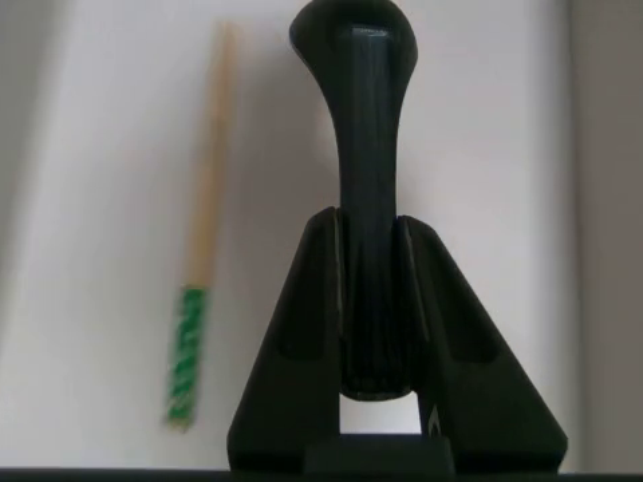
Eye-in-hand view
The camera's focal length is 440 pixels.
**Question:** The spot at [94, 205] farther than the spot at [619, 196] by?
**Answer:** 0.033 m.

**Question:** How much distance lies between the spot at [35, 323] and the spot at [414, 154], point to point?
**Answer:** 0.211 m.

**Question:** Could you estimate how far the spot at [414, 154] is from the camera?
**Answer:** 0.228 m.

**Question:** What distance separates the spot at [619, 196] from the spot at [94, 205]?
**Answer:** 0.260 m.

